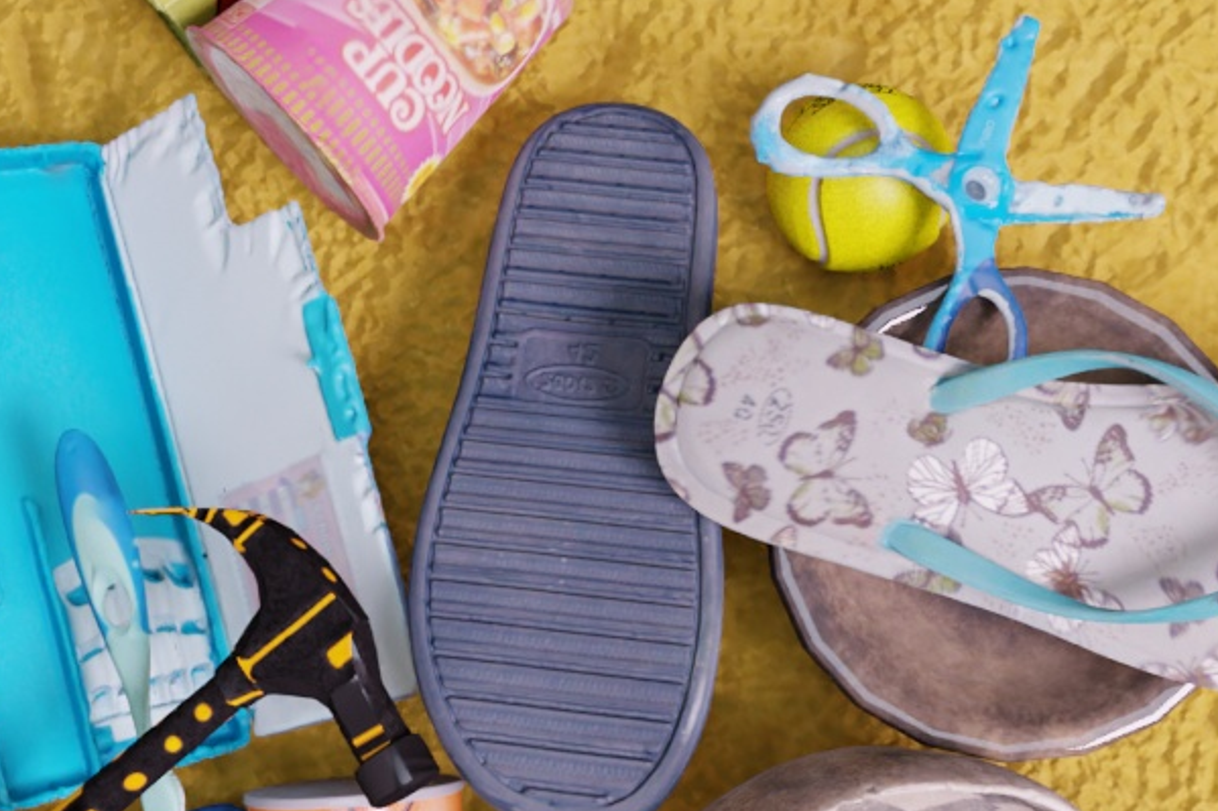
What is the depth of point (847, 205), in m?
0.61
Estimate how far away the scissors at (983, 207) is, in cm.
60.1
